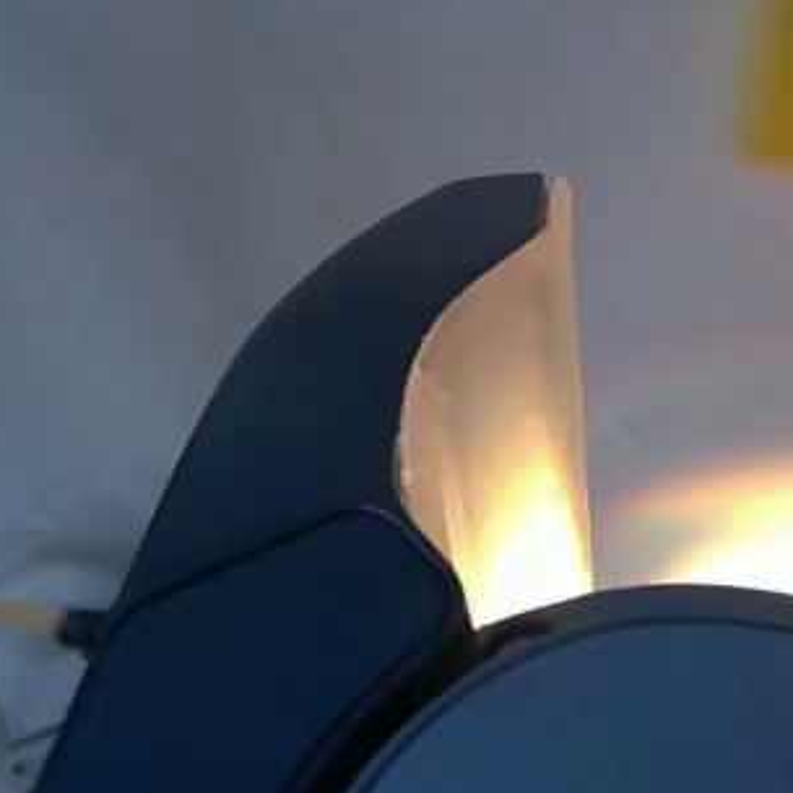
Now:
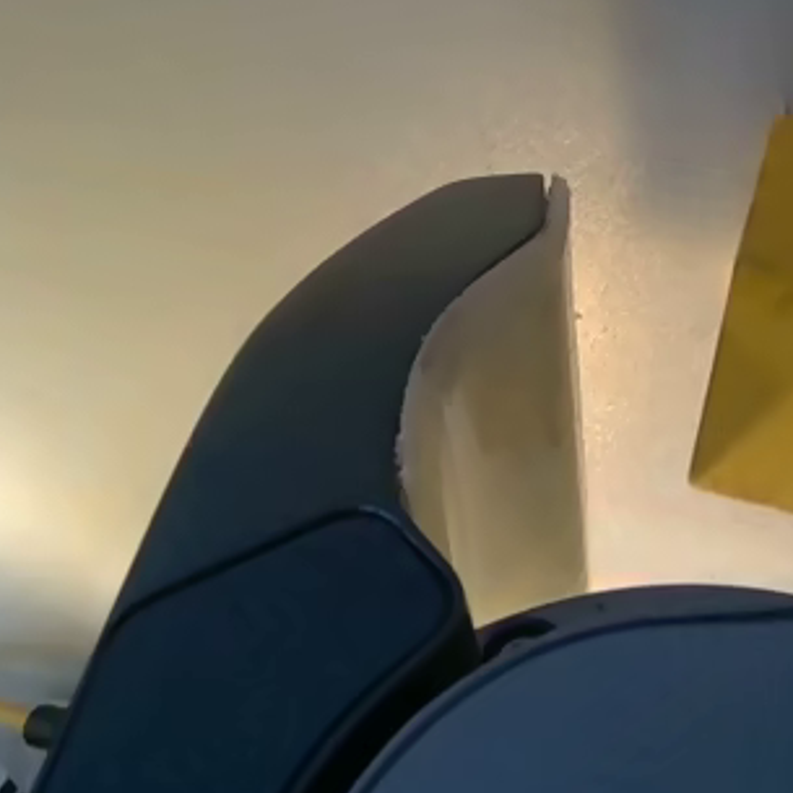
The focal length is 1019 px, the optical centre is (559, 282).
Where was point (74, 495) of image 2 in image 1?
[156, 349]
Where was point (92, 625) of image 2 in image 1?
[141, 509]
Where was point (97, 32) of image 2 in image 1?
out of view
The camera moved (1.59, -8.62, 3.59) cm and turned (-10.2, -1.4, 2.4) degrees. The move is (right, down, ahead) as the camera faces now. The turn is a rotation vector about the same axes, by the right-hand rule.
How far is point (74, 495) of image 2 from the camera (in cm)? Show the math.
Same point in image 1: (156, 349)
Lens distortion: small
With the camera's turn undone = (156, 349) rotated by (10.2, 1.4, -2.4) degrees = (183, 184)
Disparity in y = 184 - 495 = -311 px
Pixels from centre = 184 - 282 = -98 px
Depth = (focal length * move down - pixels from centre * move ahead) / disparity = (1019 * (-8.62) - (-98) * 3.59) / (-311) = (-8783.78 - (-351.82)) / (-311) = -8431.96 / (-311) = 27.1 cm
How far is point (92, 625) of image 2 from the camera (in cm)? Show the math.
Same point in image 1: (141, 509)
Lens distortion: small
With the camera's turn undone = (141, 509) rotated by (10.2, 1.4, -2.4) degrees = (185, 339)
Disparity in y = 339 - 625 = -286 px
Pixels from centre = 339 - 282 = 57 px
Depth = (focal length * move down - pixels from centre * move ahead) / disparity = (1019 * (-8.62) - 57 * 3.59) / (-286) = (-8783.78 - 204.63) / (-286) = -8988.41 / (-286) = 31.4 cm
